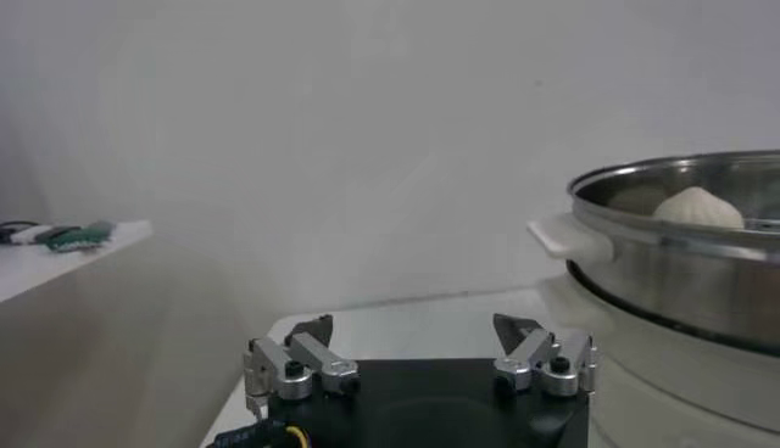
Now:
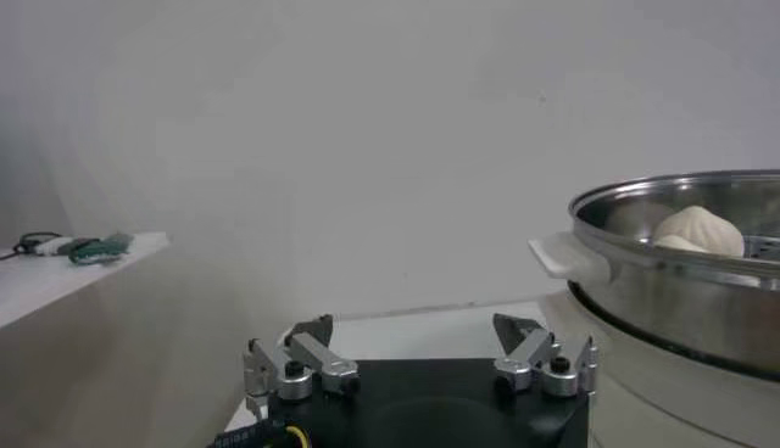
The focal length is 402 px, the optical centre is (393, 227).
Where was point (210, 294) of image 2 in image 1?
[198, 284]
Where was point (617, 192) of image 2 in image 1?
[617, 175]
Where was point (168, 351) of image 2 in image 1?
[156, 343]
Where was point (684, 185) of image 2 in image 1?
[683, 168]
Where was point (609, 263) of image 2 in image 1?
[612, 241]
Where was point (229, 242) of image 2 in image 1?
[218, 231]
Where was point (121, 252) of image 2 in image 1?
[102, 240]
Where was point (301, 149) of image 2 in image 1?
[291, 134]
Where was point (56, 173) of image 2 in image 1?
[35, 160]
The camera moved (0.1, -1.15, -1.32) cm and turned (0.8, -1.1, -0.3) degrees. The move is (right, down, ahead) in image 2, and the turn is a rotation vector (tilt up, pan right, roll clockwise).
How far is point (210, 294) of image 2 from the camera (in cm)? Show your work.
In image 1: (198, 284)
Lens distortion: small
Without the rotation = (198, 284) rotated by (-0.8, 1.1, 0.3) degrees = (207, 288)
Disparity in y = 288 - 294 = -6 px, too small to triangulate
Estimated depth ~ 69.5 cm
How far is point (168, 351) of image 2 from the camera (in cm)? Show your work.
In image 1: (156, 343)
Lens distortion: small
Without the rotation = (156, 343) rotated by (-0.8, 1.1, 0.3) degrees = (165, 347)
Disparity in y = 347 - 351 = -4 px, too small to triangulate
Estimated depth ~ 72.9 cm
